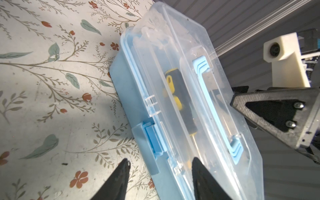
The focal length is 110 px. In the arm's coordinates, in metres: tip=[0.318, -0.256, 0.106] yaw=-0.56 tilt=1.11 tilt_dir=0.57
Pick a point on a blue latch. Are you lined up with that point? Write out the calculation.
Blue latch: pixel (153, 138)
Spot straight below the gripper: (115, 164)
Gap right in the image: about 0.015 m
Gap up in the image: about 0.026 m
Image right, in the arm's axes = (cos(yaw), sin(yaw)) = (cos(-0.56), sin(-0.56)) = (0.847, -0.531)
Image up, in the arm's axes = (-sin(yaw), cos(yaw)) = (0.531, 0.847)
Move = gap right * image right + gap up * image up = 0.015 * (0.847, -0.531) + 0.026 * (0.531, 0.847) = (0.027, 0.014) m
Target = tip + move = (0.318, -0.256) + (0.027, 0.014) = (0.345, -0.242) m
Distance to move = sqrt(0.027^2 + 0.014^2) = 0.030 m
Lined up (within 0.02 m)? 0.030 >= 0.02, so no
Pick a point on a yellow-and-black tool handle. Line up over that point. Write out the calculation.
Yellow-and-black tool handle: pixel (174, 93)
Spot straight below the gripper: (115, 164)
Gap right in the image: about 0.013 m
Gap up in the image: about 0.065 m
Image right, in the arm's axes = (cos(yaw), sin(yaw)) = (cos(-0.56), sin(-0.56)) = (0.847, -0.531)
Image up, in the arm's axes = (-sin(yaw), cos(yaw)) = (0.531, 0.847)
Move = gap right * image right + gap up * image up = 0.013 * (0.847, -0.531) + 0.065 * (0.531, 0.847) = (0.046, 0.048) m
Target = tip + move = (0.318, -0.256) + (0.046, 0.048) = (0.364, -0.208) m
Distance to move = sqrt(0.046^2 + 0.048^2) = 0.066 m
Lined up before the move (within 0.02 m)? 0.066 >= 0.02, so no
